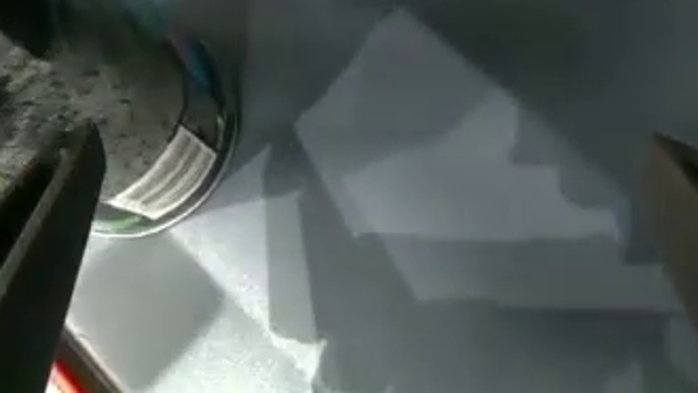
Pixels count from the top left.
Which object, point 155,47 or point 496,256, has more distance to the camera? Answer: point 496,256
Is point 166,263 nearer the camera than point 30,364, or is it the reverse? Answer: point 30,364
Length of the straight line joining point 30,364 and point 646,263 (cm)? No need to be exact. Digits only. Answer: 17
is the camera less than 9 centimetres away from point 646,263
Return a boolean. Answer: False
